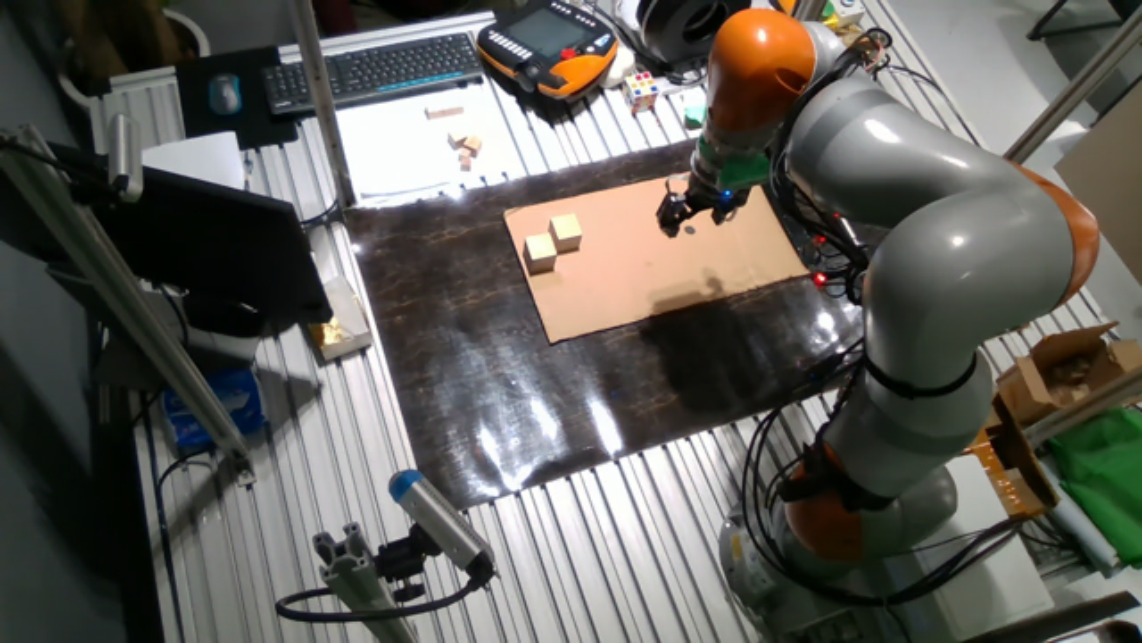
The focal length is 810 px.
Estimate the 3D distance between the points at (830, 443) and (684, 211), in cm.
46.9
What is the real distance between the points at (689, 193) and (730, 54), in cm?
29.5
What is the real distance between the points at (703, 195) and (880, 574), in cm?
57.0
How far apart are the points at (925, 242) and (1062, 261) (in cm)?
11.7
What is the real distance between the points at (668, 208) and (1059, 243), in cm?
61.5
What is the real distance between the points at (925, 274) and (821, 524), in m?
0.367
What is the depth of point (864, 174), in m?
0.822
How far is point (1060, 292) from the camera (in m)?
0.714
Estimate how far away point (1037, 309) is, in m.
0.718
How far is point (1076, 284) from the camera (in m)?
0.722
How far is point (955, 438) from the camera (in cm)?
83.5
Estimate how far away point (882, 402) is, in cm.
85.0
